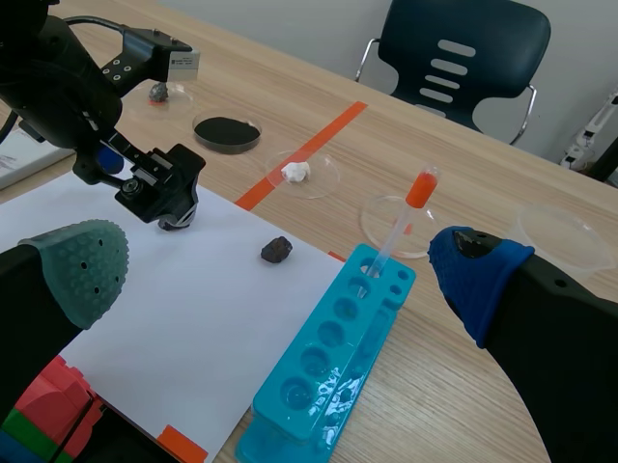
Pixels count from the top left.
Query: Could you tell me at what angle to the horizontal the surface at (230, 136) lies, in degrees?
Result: 3
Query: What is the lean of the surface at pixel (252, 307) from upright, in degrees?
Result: 89
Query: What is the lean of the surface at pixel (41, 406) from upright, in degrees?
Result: 19
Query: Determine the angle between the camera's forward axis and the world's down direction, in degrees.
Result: 44
